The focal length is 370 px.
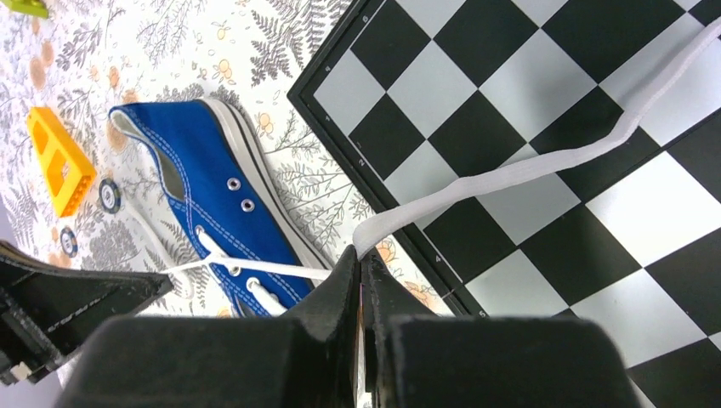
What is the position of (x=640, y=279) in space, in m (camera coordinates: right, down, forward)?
(0.120, 0.031, 0.158)

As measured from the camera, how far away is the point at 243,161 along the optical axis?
259 mm

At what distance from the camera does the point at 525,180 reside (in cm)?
17.4

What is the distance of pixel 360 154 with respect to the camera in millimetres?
218

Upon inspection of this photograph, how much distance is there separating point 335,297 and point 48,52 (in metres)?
0.54

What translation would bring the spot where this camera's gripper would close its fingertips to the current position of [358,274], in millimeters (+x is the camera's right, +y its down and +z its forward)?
(-1, 2, -38)

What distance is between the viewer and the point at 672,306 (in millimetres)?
154

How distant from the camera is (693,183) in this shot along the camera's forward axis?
144 mm

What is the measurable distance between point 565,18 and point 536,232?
95mm

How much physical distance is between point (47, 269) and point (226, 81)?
0.18m

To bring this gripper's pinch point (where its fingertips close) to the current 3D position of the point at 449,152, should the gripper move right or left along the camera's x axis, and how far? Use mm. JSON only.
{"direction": "right", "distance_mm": 45}

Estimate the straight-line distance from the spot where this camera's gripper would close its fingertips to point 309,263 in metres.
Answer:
0.11

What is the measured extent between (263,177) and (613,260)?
21.6cm

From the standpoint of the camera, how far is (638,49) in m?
0.14

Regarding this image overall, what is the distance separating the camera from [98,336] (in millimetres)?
34

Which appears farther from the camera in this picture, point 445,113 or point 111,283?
point 111,283

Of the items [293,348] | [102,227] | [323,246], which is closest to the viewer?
[293,348]

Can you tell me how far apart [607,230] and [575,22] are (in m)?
0.09

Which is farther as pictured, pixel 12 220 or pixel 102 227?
pixel 12 220

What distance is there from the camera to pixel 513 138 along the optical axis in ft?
0.57

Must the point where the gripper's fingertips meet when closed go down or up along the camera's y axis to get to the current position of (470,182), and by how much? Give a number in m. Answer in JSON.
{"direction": "up", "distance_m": 0.031}

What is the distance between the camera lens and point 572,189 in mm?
165

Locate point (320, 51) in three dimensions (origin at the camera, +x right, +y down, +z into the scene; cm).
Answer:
(-2.6, -9.3, 21.8)

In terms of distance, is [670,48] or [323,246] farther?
[323,246]

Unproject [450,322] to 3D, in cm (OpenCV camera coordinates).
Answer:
(0.8, 1.1, 3.4)

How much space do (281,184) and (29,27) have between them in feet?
1.41

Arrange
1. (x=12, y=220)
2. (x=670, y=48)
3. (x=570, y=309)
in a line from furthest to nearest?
(x=12, y=220)
(x=570, y=309)
(x=670, y=48)
